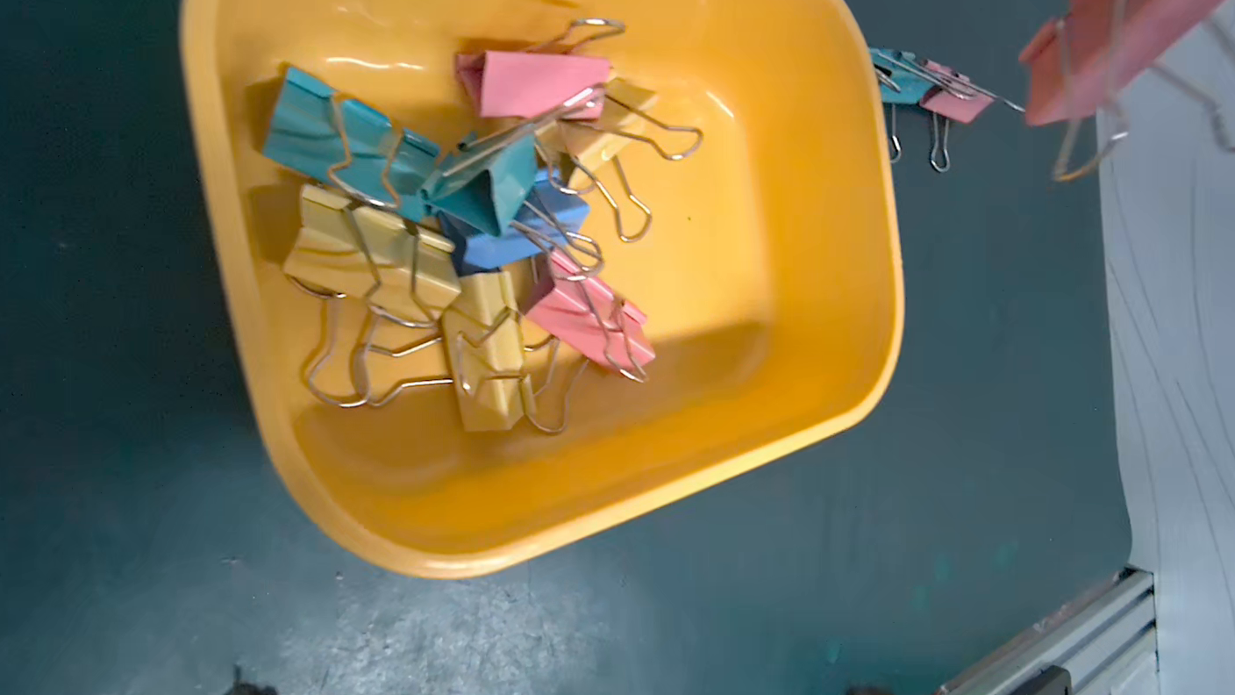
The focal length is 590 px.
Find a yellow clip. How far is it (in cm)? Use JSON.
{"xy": [326, 260], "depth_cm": 17.1}
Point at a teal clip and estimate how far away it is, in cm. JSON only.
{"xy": [303, 143], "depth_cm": 17.2}
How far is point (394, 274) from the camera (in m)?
0.180
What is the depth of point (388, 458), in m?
0.196
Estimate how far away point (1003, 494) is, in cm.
40.9
